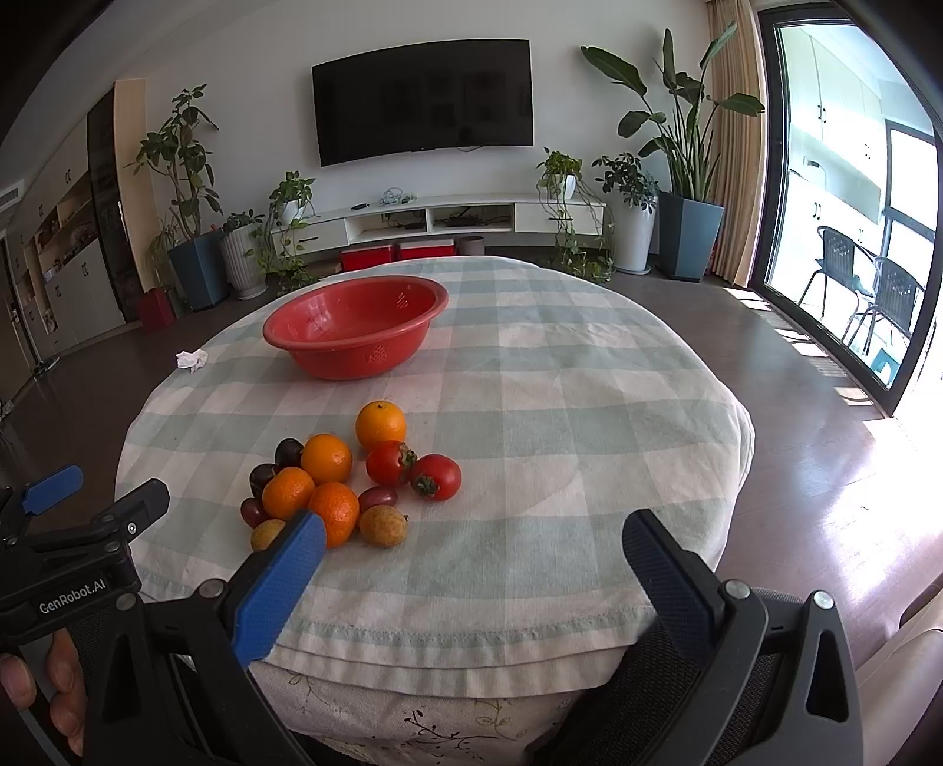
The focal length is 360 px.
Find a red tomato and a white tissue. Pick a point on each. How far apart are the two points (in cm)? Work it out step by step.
Red tomato: pixel (437, 474), depth ≈ 21.7 cm
White tissue: pixel (188, 360), depth ≈ 37.4 cm
Offset in the image plane ≈ 37.6 cm
Depth offset = 37.4 - 21.7 = 15.7 cm
Total distance = sqrt(offset in the image plane^2 + depth offset^2) = sqrt(37.6^2 + 15.7^2) = 40.7 cm
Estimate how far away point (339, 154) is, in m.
1.76
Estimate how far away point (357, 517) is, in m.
0.20
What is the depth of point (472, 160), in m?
1.88
